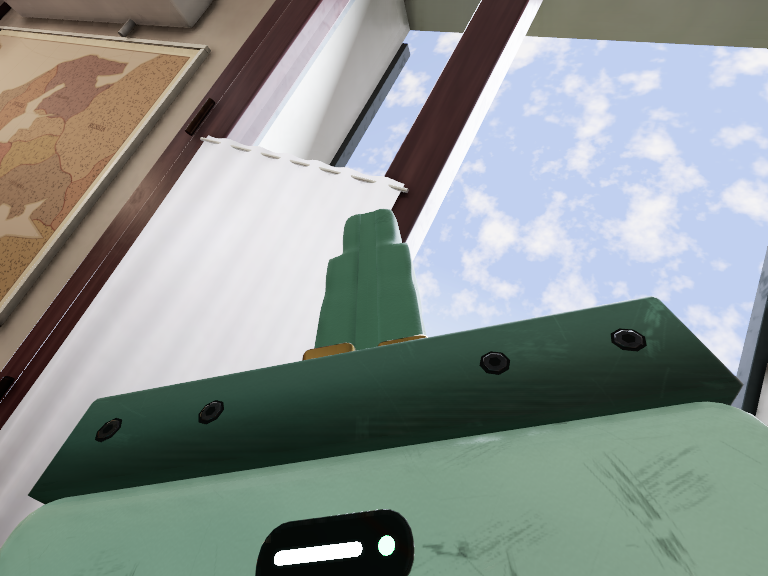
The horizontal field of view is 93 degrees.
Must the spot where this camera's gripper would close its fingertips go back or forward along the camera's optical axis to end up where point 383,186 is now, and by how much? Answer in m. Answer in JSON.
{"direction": "forward", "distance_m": 0.343}

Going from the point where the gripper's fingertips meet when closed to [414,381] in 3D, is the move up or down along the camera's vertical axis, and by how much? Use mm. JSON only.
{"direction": "down", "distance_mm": 38}

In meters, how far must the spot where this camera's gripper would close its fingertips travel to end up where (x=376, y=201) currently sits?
0.350

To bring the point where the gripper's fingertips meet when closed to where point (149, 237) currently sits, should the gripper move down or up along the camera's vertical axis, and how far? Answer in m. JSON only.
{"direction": "up", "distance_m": 0.059}

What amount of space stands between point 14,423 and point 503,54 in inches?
35.32

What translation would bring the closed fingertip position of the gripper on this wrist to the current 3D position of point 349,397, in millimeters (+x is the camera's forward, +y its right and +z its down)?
(-90, -2, 41)

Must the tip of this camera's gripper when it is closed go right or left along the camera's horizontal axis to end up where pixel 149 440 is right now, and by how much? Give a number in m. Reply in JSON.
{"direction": "left", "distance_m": 0.037}

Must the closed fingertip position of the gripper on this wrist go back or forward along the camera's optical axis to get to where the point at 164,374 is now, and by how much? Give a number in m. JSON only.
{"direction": "forward", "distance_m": 0.332}

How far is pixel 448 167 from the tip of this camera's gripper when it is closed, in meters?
0.399

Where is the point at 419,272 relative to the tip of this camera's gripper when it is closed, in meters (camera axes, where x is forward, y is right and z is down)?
(47.074, 4.613, -1.989)

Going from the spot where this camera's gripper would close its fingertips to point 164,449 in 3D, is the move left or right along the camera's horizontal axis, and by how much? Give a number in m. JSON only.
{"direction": "left", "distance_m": 0.033}

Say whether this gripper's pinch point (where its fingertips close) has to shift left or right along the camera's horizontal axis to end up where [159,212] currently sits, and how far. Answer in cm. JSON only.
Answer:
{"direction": "left", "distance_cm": 37.5}

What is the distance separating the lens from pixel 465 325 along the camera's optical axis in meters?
42.977

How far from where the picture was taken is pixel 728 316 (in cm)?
3607.4

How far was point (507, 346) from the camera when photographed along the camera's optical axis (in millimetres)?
61

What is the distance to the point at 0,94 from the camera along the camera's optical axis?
104.8cm

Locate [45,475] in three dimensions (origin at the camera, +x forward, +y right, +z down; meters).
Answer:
(0.063, -0.058, 0.032)

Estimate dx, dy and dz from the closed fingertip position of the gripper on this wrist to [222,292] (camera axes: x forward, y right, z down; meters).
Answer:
(0.360, -0.223, 0.029)

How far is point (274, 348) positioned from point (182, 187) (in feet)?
1.186

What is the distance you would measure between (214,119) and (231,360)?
0.472m
